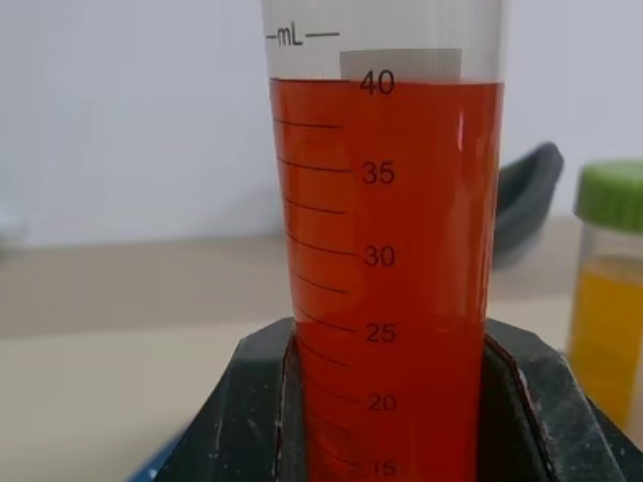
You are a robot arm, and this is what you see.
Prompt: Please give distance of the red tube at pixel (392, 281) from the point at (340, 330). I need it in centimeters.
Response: 0.9

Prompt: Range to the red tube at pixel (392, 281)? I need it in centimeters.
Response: 7.2

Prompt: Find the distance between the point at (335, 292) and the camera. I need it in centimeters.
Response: 7.6

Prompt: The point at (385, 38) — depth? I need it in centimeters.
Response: 6.6

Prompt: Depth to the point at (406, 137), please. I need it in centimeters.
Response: 6.8

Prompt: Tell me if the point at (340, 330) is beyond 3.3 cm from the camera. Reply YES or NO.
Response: YES

